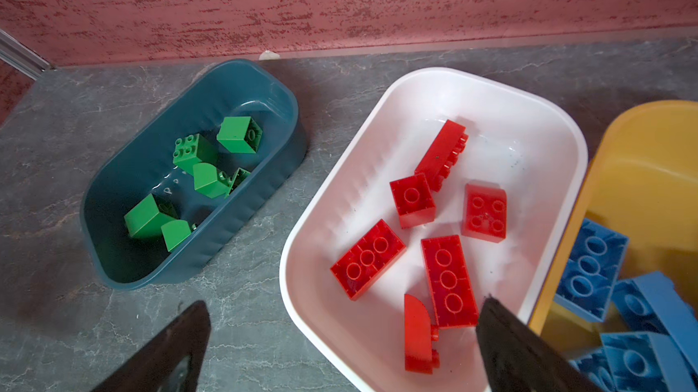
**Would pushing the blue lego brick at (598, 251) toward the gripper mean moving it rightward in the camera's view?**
no

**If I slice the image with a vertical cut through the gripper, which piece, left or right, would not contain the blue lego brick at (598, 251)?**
left

